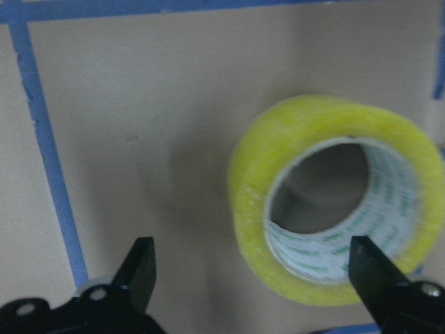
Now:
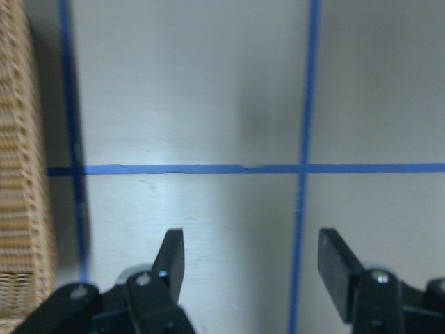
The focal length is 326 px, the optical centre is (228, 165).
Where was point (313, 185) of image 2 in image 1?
[50, 41]
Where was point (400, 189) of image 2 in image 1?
[220, 39]
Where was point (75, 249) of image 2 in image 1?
out of view
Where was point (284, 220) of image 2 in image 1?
[14, 116]
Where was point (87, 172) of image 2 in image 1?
out of view
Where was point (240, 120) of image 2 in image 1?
out of view
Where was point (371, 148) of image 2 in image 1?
out of view
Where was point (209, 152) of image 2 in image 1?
out of view
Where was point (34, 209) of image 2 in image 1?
out of view
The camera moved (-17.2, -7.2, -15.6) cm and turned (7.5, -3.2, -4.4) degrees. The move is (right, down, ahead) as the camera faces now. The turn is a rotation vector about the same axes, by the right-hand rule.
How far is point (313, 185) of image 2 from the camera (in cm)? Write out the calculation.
In image 1: (50, 41)
Lens distortion: small
With the camera's turn undone = (50, 41) rotated by (-7.5, 3.2, 4.4) degrees = (87, 79)
Parallax in x = 87 − 313 = -226 px
Pixels from centre = 87 − 228 = -141 px
Depth = (focal length × move right − pixels from centre × move ahead) ÷ parallax = (326 × (-17.2) − (-141) × (-15.6)) ÷ (-226) = (-5607.2 − 2199.6) ÷ (-226) = -7806.8 ÷ (-226) = 34.5 cm
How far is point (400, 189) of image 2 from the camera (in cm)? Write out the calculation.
In image 1: (220, 39)
Lens distortion: small
With the camera's turn undone = (220, 39) rotated by (-7.5, 3.2, 4.4) degrees = (246, 86)
Parallax in x = 246 − 400 = -154 px
Pixels from centre = 246 − 228 = 18 px
Depth = (focal length × move right − pixels from centre × move ahead) ÷ parallax = (326 × (-17.2) − 18 × (-15.6)) ÷ (-154) = (-5607.2 − (-280.8)) ÷ (-154) = -5326.4 ÷ (-154) = 34.6 cm
